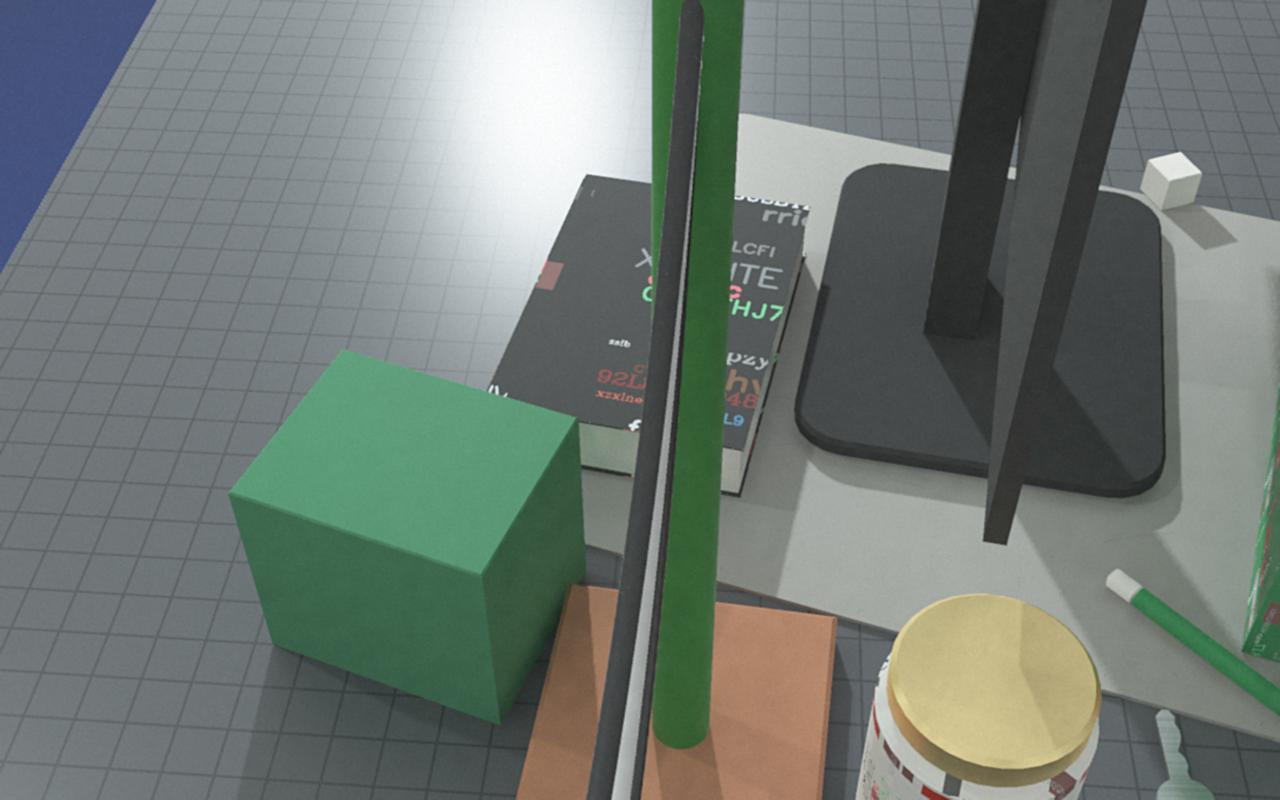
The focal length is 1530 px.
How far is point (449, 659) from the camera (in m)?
0.589
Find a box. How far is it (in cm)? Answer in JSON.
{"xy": [416, 531], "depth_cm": 55.6}
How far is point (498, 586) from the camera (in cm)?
56.1
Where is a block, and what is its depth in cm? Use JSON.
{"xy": [1171, 181], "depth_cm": 82.0}
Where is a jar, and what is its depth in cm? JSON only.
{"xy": [982, 707], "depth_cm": 48.0}
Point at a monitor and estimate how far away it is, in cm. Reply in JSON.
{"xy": [943, 345], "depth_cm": 74.5}
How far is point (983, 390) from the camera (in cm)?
72.3
